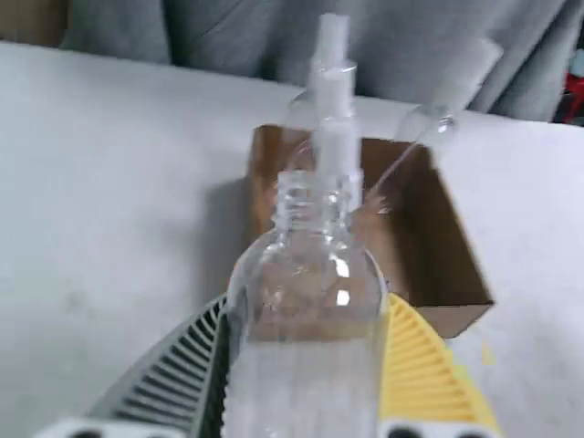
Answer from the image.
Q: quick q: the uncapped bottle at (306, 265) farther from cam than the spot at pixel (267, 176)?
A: No.
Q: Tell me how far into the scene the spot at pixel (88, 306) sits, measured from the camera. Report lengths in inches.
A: 11.1in.
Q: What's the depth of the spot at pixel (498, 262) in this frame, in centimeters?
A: 37.8cm.
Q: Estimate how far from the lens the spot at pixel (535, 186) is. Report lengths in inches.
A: 18.0in.
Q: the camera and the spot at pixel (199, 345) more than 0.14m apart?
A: No.
